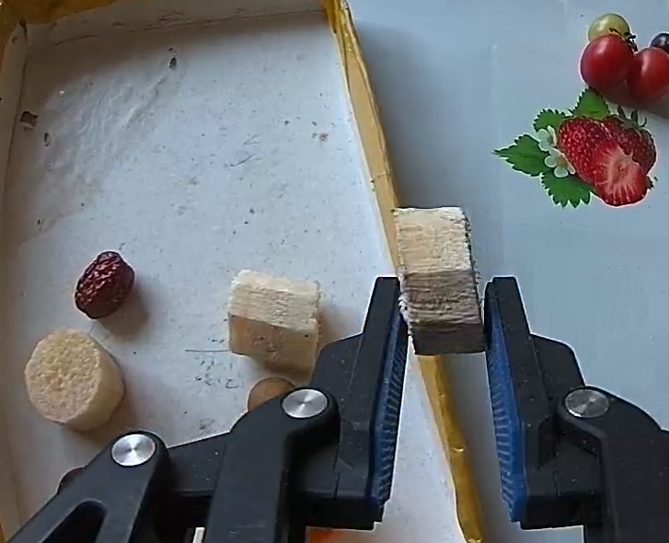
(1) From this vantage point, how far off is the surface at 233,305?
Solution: 20.7 cm
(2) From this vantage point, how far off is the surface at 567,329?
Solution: 24.0 cm
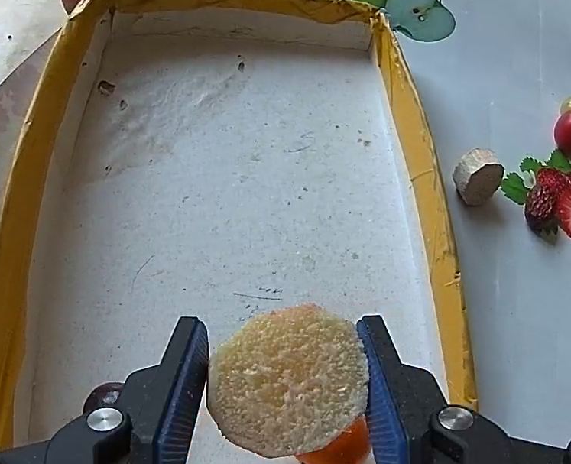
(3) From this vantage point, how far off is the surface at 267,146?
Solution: 25.7 cm
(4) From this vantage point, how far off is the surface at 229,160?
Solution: 25.0 cm
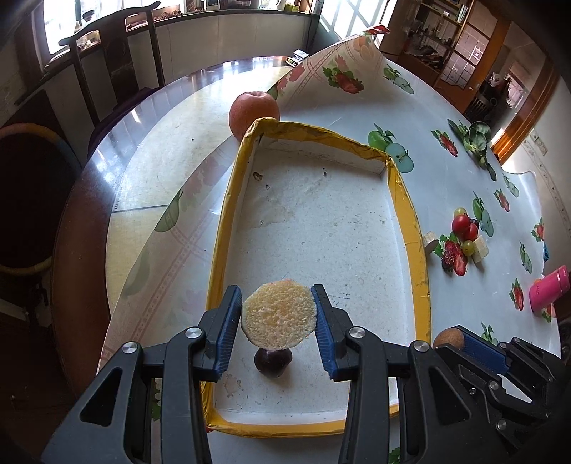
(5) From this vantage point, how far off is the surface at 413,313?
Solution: 17.8 cm
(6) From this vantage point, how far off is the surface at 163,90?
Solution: 39.1 cm
